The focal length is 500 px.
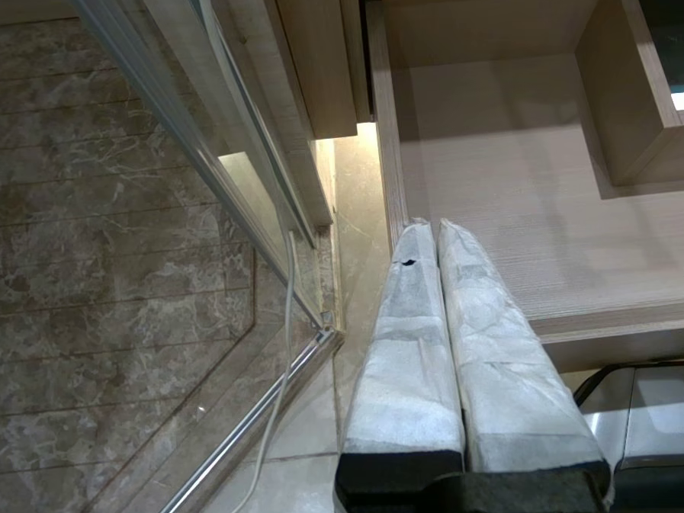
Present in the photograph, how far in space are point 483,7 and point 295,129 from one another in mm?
237

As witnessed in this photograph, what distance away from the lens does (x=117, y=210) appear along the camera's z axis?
76.6 cm

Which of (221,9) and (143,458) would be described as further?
(143,458)

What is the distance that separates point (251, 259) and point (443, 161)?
1.099 feet

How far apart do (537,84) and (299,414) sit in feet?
1.73

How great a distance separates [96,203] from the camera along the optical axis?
0.77 metres

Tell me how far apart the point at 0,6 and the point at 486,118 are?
82.2 centimetres

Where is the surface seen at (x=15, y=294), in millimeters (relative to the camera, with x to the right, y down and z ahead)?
(-458, 54, 720)

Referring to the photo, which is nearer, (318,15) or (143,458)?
(318,15)

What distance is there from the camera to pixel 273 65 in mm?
436

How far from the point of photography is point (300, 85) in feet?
1.74

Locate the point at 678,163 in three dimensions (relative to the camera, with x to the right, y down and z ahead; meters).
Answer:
(0.345, -0.096, 0.476)

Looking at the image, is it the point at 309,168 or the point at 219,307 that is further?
the point at 219,307

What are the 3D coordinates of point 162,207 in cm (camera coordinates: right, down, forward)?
(-27.5, -7.3, 76.7)

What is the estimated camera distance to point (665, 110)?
41.5 cm

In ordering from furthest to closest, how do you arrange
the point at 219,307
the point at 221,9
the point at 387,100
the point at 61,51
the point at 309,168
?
the point at 61,51, the point at 219,307, the point at 309,168, the point at 387,100, the point at 221,9

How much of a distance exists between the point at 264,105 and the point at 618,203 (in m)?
0.39

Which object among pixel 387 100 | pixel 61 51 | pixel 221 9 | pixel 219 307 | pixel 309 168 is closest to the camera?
pixel 221 9

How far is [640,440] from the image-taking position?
1.452ft

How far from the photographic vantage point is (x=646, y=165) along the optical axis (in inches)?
18.81

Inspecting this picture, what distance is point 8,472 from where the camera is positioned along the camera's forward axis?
0.63 m

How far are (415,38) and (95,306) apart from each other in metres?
0.55

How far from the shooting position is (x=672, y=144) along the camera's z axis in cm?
44.6
